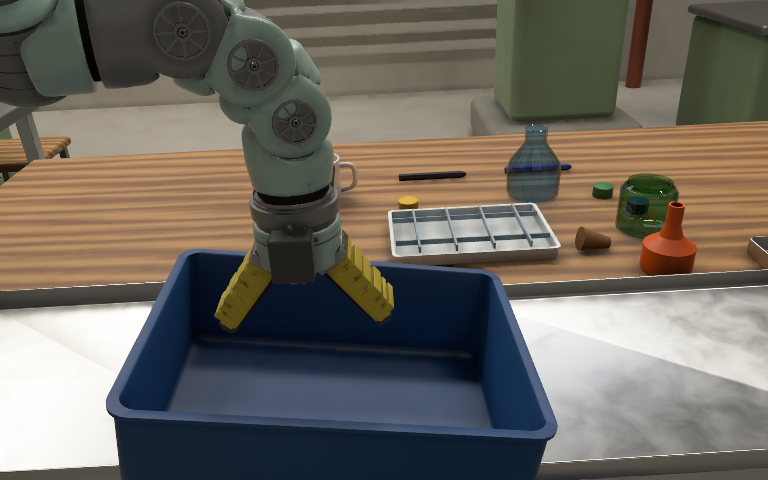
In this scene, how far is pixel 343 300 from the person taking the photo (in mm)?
801

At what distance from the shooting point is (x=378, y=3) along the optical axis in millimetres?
4814

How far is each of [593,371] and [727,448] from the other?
6.75 inches

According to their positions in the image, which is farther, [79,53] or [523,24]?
[523,24]

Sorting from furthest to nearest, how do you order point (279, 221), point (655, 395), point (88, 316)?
1. point (88, 316)
2. point (655, 395)
3. point (279, 221)

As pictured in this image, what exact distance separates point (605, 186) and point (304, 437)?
3.097ft

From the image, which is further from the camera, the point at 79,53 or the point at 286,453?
the point at 286,453

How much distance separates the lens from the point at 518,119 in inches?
139.74

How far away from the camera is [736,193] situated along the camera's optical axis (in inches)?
50.46

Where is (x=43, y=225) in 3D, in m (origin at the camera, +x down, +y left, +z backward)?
(-0.030, 0.693, -1.289)

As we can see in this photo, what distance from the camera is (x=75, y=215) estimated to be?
1.326 metres

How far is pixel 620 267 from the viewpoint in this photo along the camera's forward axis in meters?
1.044

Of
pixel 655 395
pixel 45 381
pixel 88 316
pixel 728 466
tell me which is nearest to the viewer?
pixel 728 466

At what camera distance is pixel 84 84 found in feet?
1.270

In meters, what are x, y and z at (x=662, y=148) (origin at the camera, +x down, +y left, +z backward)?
(-0.221, -0.672, -1.529)

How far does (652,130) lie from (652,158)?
0.703 feet

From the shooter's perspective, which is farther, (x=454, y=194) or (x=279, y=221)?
(x=454, y=194)

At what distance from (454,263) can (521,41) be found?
2.595m

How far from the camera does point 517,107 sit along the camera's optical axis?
3.514m

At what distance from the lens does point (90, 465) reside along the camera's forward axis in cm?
70.7

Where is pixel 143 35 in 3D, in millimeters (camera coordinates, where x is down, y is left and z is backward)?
(-122, 143, -377)

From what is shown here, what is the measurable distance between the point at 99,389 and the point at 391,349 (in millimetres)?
382

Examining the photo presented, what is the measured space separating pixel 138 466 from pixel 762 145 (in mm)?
1541
